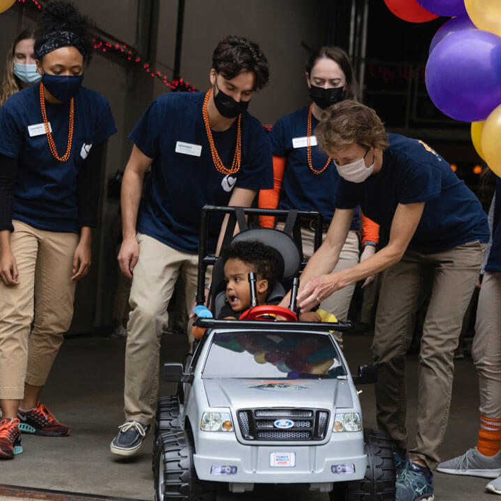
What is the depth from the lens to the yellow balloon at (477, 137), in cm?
687.5
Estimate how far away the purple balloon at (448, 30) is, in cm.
718.0
